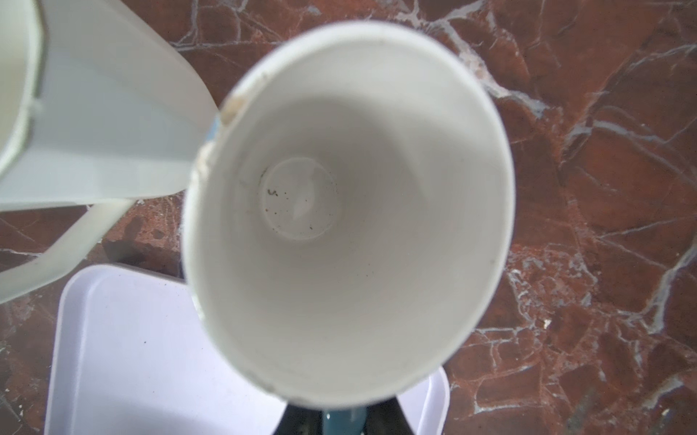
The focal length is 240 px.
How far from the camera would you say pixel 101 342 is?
18.1 cm

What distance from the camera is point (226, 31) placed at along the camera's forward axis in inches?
6.36

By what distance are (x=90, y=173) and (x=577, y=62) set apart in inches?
9.99

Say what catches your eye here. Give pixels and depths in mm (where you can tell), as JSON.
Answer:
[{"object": "white mug", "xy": [94, 112], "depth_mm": 70}, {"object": "floral mug", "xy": [347, 210]}, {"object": "bench", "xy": [603, 150], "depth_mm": 157}]

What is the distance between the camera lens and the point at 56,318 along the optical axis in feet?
0.605

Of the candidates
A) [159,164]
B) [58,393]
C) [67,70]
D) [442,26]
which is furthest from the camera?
[58,393]

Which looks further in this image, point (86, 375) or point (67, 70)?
point (86, 375)

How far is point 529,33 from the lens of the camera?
0.153 m

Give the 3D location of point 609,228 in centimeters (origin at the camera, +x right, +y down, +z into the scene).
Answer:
(17.8, 0.6, 16.1)

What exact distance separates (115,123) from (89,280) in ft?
0.519

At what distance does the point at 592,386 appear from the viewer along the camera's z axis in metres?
0.171

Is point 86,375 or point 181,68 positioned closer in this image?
point 181,68

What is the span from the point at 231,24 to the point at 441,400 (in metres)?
0.272

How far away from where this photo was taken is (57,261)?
0.113m

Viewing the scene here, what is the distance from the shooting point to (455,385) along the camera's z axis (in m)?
0.175

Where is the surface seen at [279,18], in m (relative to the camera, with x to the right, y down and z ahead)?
(-0.039, -0.122, 0.159)

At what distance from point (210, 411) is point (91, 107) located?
0.200m

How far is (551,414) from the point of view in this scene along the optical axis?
174 mm
